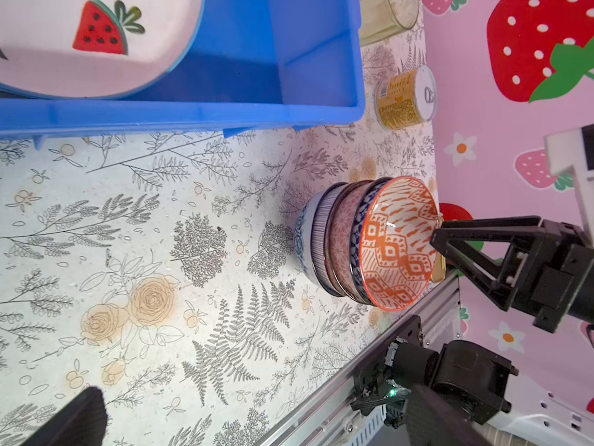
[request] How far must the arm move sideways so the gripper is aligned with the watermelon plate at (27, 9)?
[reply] Left by 13.3 centimetres
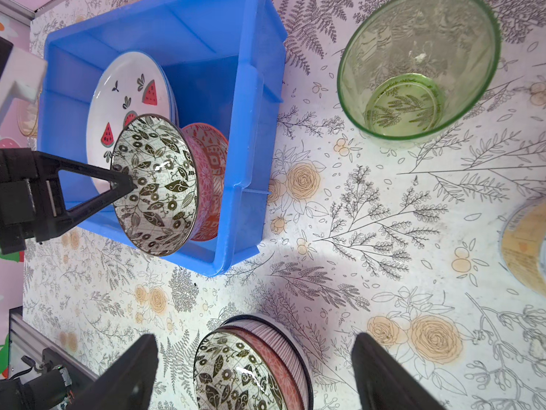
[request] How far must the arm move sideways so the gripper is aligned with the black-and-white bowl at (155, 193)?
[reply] Left by 10.6 centimetres
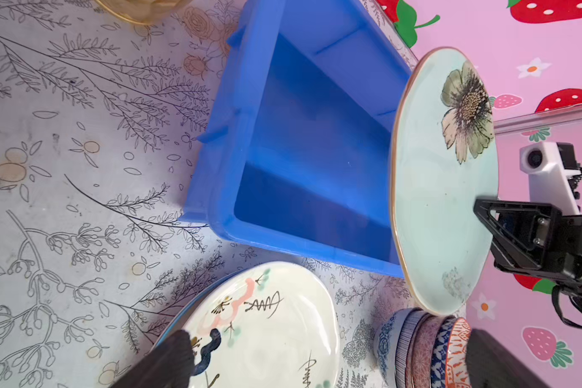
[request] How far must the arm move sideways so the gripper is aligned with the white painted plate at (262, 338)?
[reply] Left by 6.6 centimetres
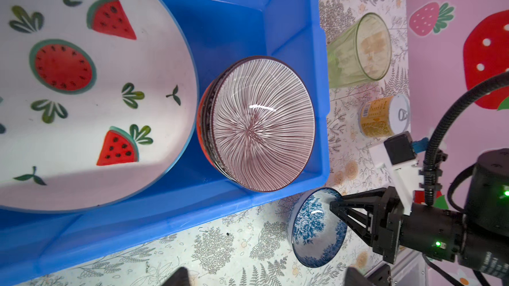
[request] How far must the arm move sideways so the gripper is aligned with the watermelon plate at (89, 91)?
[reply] Left by 15.6 centimetres
